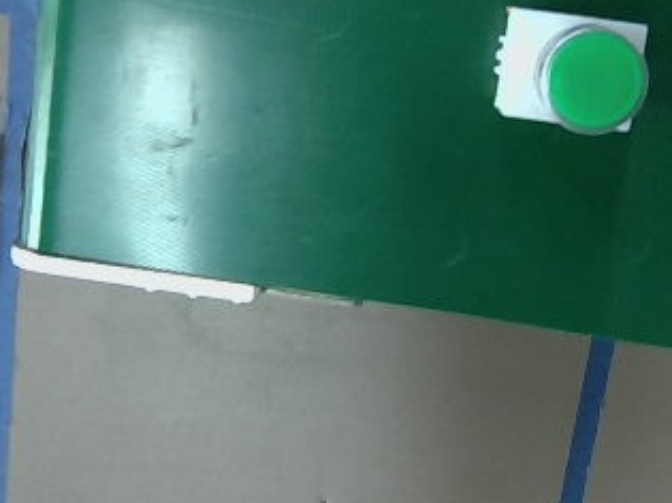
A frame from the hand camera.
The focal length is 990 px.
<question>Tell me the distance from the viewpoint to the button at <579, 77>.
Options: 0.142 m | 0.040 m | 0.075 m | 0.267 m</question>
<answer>0.267 m</answer>
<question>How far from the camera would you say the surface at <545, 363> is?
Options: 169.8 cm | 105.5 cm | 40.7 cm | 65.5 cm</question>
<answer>40.7 cm</answer>
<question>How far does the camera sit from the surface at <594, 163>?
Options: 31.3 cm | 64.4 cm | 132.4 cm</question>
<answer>31.3 cm</answer>
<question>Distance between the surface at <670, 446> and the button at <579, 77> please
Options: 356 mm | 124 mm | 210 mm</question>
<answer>210 mm</answer>
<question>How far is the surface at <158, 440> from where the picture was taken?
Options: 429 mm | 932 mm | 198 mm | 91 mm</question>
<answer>429 mm</answer>
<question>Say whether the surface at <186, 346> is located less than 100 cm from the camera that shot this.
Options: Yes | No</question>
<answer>Yes</answer>
